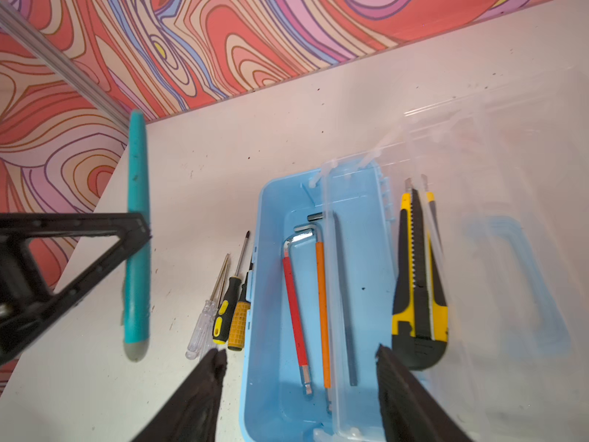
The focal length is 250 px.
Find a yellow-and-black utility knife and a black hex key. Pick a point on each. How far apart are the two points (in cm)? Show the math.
Yellow-and-black utility knife: at (420, 275), depth ≈ 20.1 cm
Black hex key: at (345, 306), depth ≈ 29.9 cm
Gap in the image plane ≈ 6.8 cm
Depth gap = 29.9 - 20.1 = 9.8 cm
Distance = √(gap in the image plane² + depth gap²) = √(6.8² + 9.8²) = 11.9 cm
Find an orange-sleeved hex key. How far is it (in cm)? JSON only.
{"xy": [323, 306], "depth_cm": 30.2}
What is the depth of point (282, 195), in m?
0.355
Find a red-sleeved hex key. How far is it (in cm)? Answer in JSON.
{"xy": [296, 306], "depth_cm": 31.5}
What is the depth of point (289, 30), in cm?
50.5
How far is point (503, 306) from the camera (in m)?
0.243
